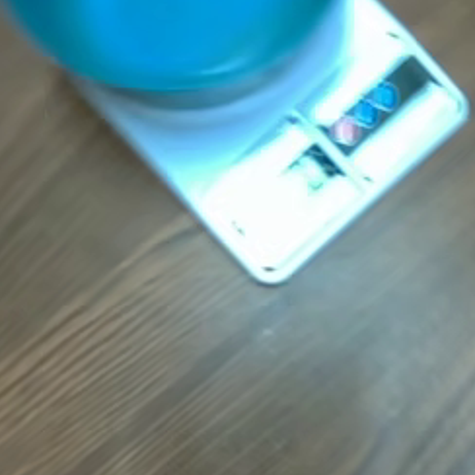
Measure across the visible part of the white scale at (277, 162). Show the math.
True size: about 15.2 cm
Opposite edges: (176, 189), (381, 6)
Size in the image = sqrt((381 - 176)^2 + (189 - 6)^2) = 275 px
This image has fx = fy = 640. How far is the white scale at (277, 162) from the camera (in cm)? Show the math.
Distance from the camera = focal length * true size / size in the image = 640 * 15.2 / 275 = 35.4 cm
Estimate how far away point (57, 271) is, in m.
0.358
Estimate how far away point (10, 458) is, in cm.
34.5
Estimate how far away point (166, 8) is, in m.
0.340
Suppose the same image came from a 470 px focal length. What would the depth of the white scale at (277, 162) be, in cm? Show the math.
Distance from the camera = focal length * true size / size in the image = 470 * 15.2 / 275 = 26.0 cm
